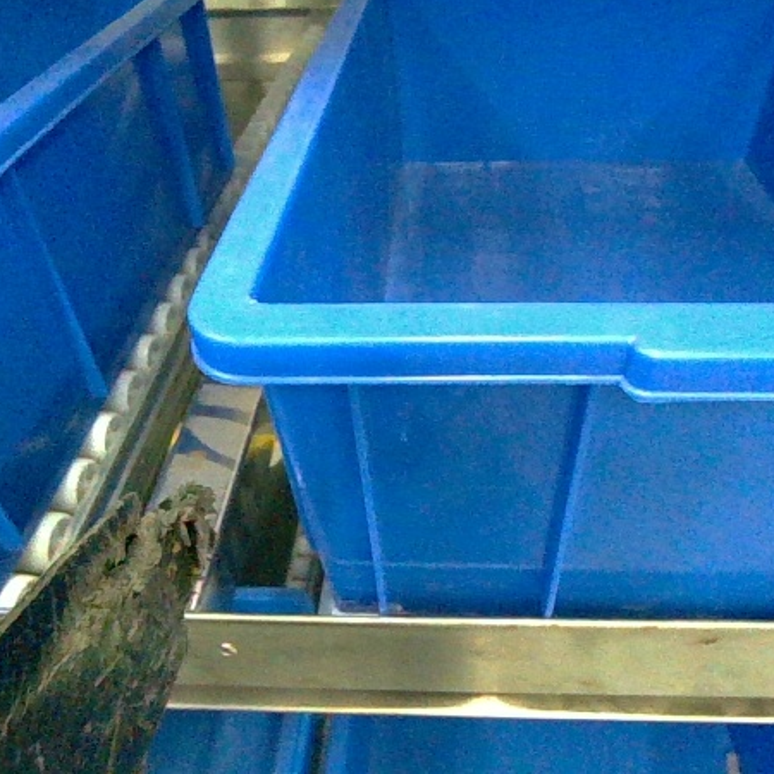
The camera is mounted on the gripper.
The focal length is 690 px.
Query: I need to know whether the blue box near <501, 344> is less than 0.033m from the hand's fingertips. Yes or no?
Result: No
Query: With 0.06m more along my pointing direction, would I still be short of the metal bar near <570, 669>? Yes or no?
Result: Yes
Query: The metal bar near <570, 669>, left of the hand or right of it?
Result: My answer: right.
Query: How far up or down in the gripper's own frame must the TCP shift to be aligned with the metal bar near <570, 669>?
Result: Move the gripper 0.177m down.
